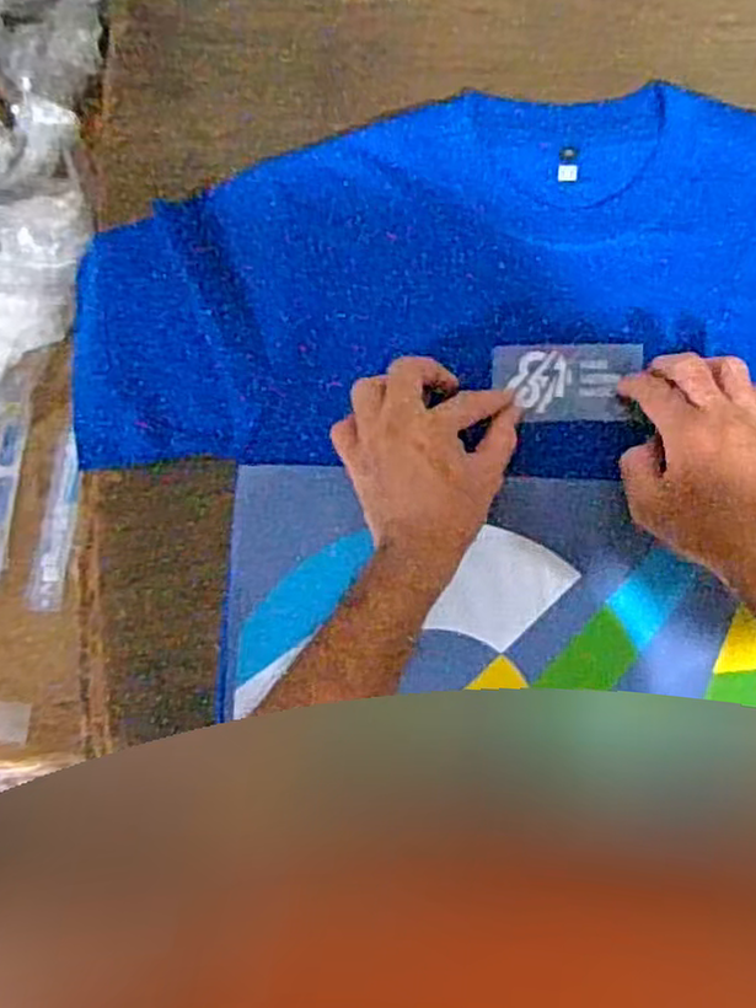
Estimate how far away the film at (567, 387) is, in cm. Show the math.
Opposite edges: (491, 370), (642, 368)
Actual size ≈ 10.3 cm
Size in pixels = √((642 − 491)² + (370 − 368)²) = 151 px
Focal length ≈ 860 px
Distance = focal length × actual size / size in pixels = 860 × 10.3 / 151 = 58.7 cm
